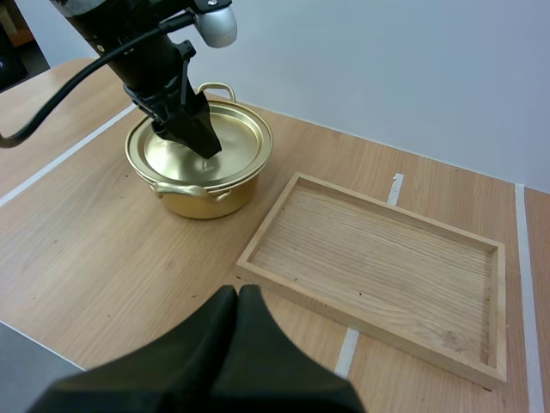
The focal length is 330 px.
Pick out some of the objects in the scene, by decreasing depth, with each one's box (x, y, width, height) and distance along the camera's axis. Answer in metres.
- wooden tray: [238, 174, 268, 215]; 0.349 m
- gold pot: [126, 83, 146, 136]; 0.319 m

